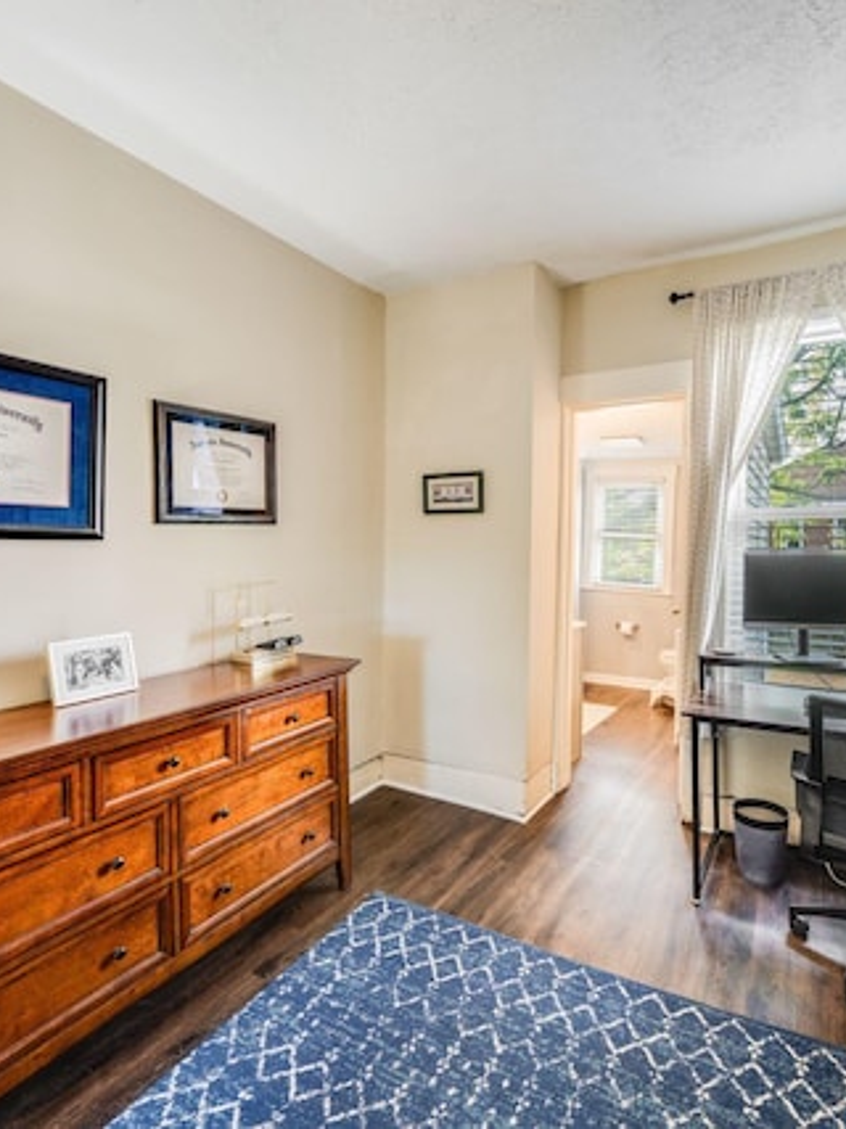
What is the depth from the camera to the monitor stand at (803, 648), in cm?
278.7
